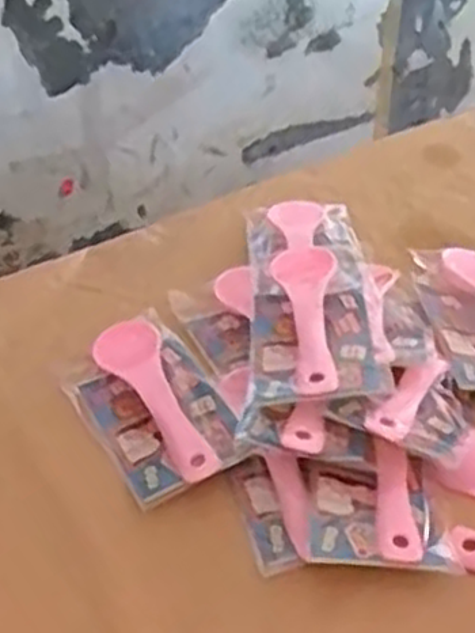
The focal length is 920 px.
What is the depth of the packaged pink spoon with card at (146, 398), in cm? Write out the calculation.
Opposite edges: (103, 331), (202, 480)
Real size ≈ 9.1 cm
Size in pixels = √((202 - 103)² + (480 - 331)²) = 179 px
Depth = focal length × real size / size in pixels = 920 × 9.1 / 179 = 46.8 cm
